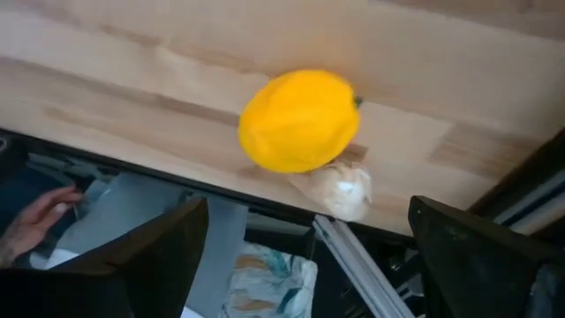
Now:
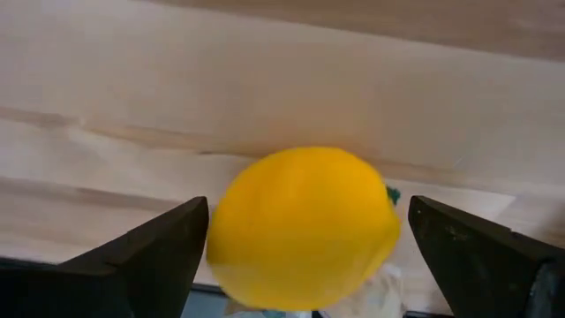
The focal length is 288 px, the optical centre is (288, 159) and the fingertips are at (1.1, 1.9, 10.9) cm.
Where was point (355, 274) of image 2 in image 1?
[324, 147]
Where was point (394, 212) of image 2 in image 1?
[356, 111]
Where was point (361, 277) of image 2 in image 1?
[329, 152]
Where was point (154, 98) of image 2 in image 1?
[218, 28]
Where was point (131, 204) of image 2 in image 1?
[193, 111]
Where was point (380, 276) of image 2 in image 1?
[352, 173]
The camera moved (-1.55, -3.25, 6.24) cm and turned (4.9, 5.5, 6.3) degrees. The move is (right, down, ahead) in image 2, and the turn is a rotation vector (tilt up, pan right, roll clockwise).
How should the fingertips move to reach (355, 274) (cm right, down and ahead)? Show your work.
In image 1: (324, 147)
Lens distortion: small
With the camera's turn undone = (324, 147) rotated by (-4.9, -5.5, -6.3) degrees = (296, 169)
Shift in y = 169 - 274 = -105 px
Pixels from centre = 169 - 159 = 10 px
Depth = (focal length * move down - pixels from centre * move ahead) / shift = (288 * (-3.25) - 10 * 6.24) / (-105) = (-936 - 62.4) / (-105) = -998.4 / (-105) = 9.5 cm
Right of the camera = (x - centre x) * depth / focal length = (355 - 288) * 9.5 / 288 = 2.2 cm
Down from the camera = (y - centre y) * depth / focal length = (274 - 159) * 9.5 / 288 = 3.8 cm
From the fingertips = (right, down, depth) - fingertips = (2.2, 3.8, 9.5) - (1.1, 1.9, 10.9) = (1.1, 1.9, -1.4) cm
Between the fingers? maybe
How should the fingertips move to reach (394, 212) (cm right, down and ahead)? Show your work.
In image 1: (356, 111)
Lens distortion: small
With the camera's turn undone = (356, 111) rotated by (-4.9, -5.5, -6.3) degrees = (323, 131)
Shift in y = 131 - 212 = -81 px
Pixels from centre = 131 - 159 = -28 px
Depth = (focal length * move down - pixels from centre * move ahead) / shift = (288 * (-3.25) - (-28) * 6.24) / (-81) = (-936 - (-174.72)) / (-81) = -761.28 / (-81) = 9.4 cm
Right of the camera = (x - centre x) * depth / focal length = (394 - 288) * 9.4 / 288 = 3.5 cm
Down from the camera = (y - centre y) * depth / focal length = (212 - 159) * 9.4 / 288 = 1.7 cm
From the fingertips = (right, down, depth) - fingertips = (3.5, 1.7, 9.4) - (1.1, 1.9, 10.9) = (2.4, -0.2, -1.5) cm
Between the fingers? maybe
